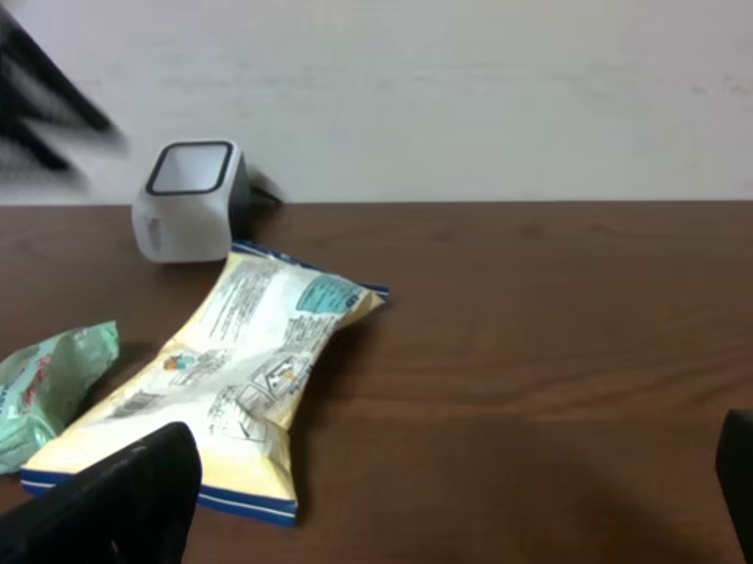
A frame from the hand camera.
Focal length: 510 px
Estimate the straight-line distance from the gripper tips to the snack bag at (221, 383). Use inches. Answer in JSON.
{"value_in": 9.1}
